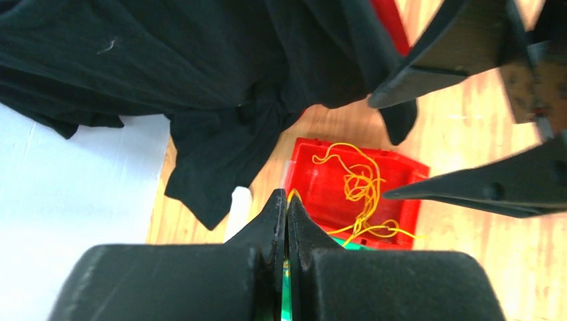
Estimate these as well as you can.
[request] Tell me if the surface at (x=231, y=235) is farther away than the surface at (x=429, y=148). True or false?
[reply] True
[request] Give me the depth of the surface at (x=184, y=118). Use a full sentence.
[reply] The photo places the surface at (x=184, y=118) at a depth of 549 mm.
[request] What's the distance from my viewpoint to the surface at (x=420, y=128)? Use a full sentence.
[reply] The z-distance from the camera to the surface at (x=420, y=128) is 423 mm.
